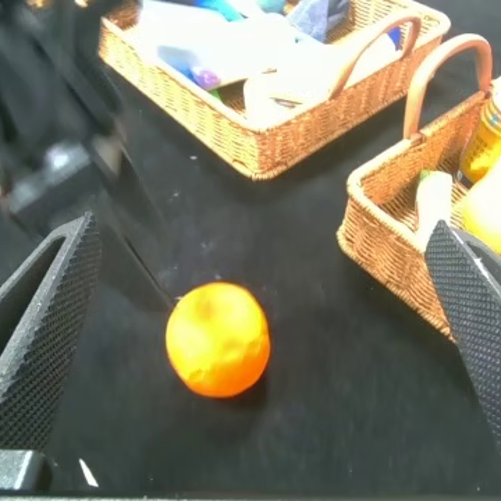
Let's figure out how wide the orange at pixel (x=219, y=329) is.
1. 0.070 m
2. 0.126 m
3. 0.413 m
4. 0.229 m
1.

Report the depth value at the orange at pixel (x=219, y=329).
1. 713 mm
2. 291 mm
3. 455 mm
2.

